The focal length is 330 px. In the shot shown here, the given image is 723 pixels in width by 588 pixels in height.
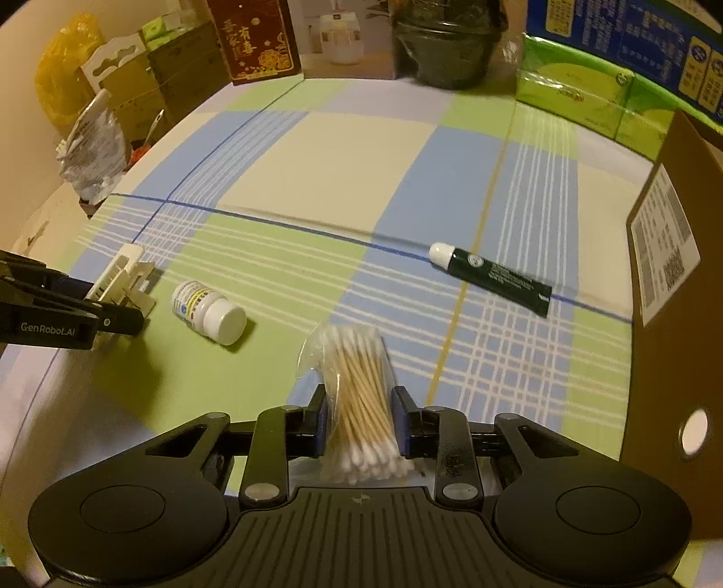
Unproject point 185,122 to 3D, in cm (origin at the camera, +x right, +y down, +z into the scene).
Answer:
(-24.9, -27.3, 38.0)

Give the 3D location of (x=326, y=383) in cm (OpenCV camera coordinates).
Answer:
(-1.3, 2.9, 13.7)

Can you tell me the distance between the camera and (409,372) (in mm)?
179

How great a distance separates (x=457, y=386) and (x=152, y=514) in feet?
0.510

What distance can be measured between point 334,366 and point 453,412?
0.201 ft

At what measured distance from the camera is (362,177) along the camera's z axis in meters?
0.263

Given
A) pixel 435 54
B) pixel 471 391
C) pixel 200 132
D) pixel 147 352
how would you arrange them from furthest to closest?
1. pixel 200 132
2. pixel 435 54
3. pixel 147 352
4. pixel 471 391

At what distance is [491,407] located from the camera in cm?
16.3

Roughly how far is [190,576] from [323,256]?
0.207 m

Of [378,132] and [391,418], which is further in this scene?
[378,132]

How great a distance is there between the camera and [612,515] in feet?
0.133

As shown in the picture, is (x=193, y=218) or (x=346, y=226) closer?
(x=346, y=226)

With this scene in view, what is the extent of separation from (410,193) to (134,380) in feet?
0.797

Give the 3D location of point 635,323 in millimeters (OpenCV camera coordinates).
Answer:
(181, 7, 168)

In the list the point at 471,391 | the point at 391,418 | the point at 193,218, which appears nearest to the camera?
the point at 391,418

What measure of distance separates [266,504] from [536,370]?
6.44 inches

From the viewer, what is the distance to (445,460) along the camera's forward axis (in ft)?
0.226

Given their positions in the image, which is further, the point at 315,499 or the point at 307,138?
the point at 307,138

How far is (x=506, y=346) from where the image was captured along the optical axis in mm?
179

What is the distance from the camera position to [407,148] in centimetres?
27.9

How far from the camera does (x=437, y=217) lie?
9.16 inches

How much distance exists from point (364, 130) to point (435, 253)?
17.9cm

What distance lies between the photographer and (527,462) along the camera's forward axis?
63 millimetres
